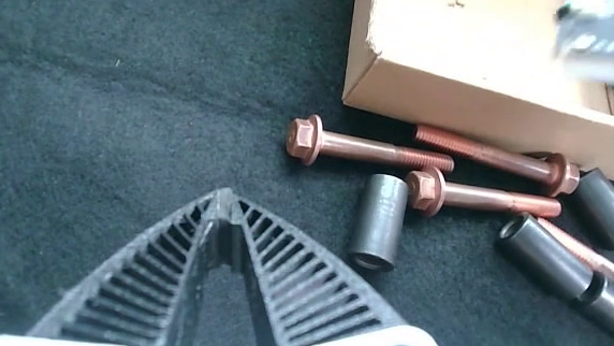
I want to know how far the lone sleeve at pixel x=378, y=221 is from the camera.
It's about 17.6 cm away.
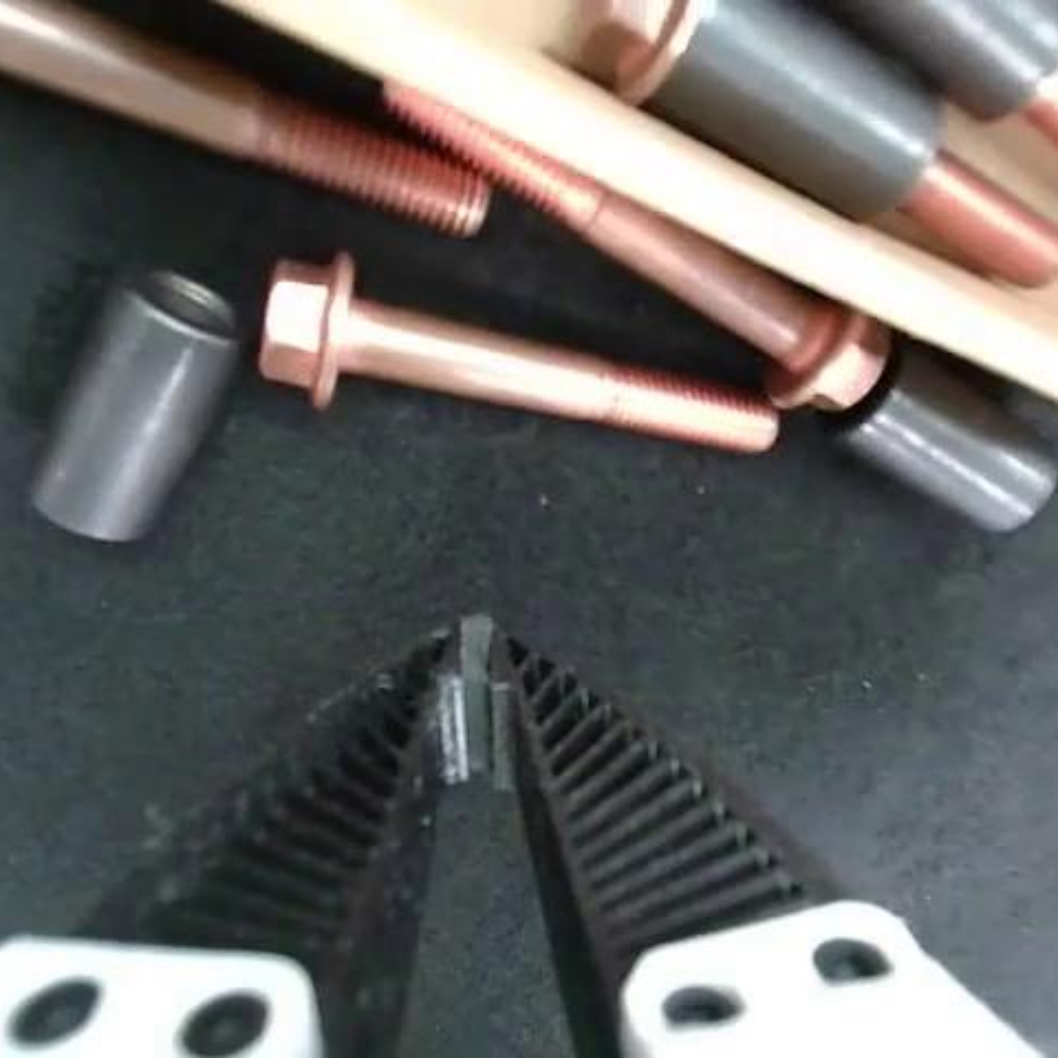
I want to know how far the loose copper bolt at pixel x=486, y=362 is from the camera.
It's about 13.3 cm away.
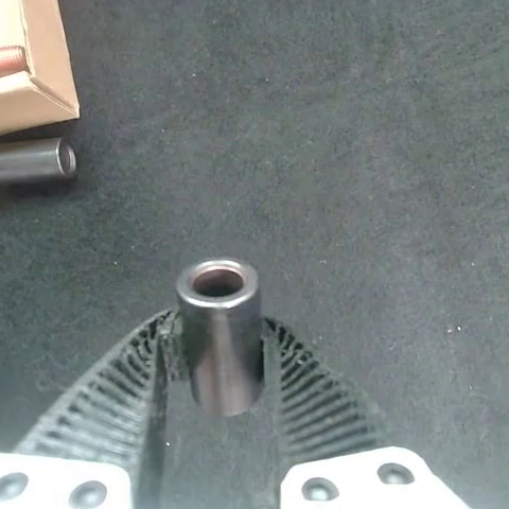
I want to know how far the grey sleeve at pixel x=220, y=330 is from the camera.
It's about 10.9 cm away.
